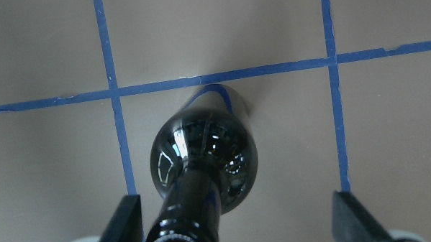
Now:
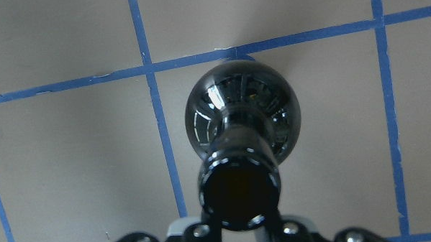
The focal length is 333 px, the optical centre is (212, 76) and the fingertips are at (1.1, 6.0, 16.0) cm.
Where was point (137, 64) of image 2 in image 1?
[102, 87]
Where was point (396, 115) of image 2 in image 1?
[346, 147]
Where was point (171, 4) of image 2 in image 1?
[140, 32]
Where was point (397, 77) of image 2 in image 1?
[347, 112]
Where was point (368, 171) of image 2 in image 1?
[321, 200]
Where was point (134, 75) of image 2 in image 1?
[100, 98]
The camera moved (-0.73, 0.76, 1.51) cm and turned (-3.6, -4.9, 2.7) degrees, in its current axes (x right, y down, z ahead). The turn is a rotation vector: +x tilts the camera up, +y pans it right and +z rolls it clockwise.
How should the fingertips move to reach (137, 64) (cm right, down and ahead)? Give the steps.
Same point in image 1: (102, 87)
Lens distortion: small
With the camera's turn undone = (102, 87) rotated by (3.6, 4.9, -2.7) degrees = (133, 70)
Shift in y = 70 - 64 = 6 px, too small to triangulate
Estimated depth: about 36.8 cm
Right of the camera = (x - centre x) * depth / focal length = (137 - 212) * 36.8 / 333 = -8.3 cm
Down from the camera = (y - centre y) * depth / focal length = (64 - 76) * 36.8 / 333 = -1.3 cm
Offset = (right, down, depth) - fingertips = (-8.3, -1.3, 36.8) - (1.1, 6.0, 16.0) = (-9.4, -7.3, 20.8) cm
If I closed now, would that point be between the fingertips? no
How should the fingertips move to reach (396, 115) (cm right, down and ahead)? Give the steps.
Same point in image 1: (346, 147)
Lens distortion: small
With the camera's turn undone = (346, 147) rotated by (3.6, 4.9, -2.7) degrees = (381, 121)
Shift in x = 381 - 396 = -15 px
Pixels from centre = 381 - 212 = 169 px
Depth = (focal length * move right - pixels from centre * move ahead) / shift = (333 * (-0.73) - 169 * 1.51) / (-15) = (-243.09 - 255.19) / (-15) = -498.28 / (-15) = 33.2 cm
Right of the camera = (x - centre x) * depth / focal length = (396 - 212) * 33.2 / 333 = 18.3 cm
Down from the camera = (y - centre y) * depth / focal length = (115 - 76) * 33.2 / 333 = 3.9 cm
Offset = (right, down, depth) - fingertips = (18.3, 3.9, 33.2) - (1.1, 6.0, 16.0) = (17.2, -2.1, 17.2) cm
If I closed now, would that point be between the fingertips? no
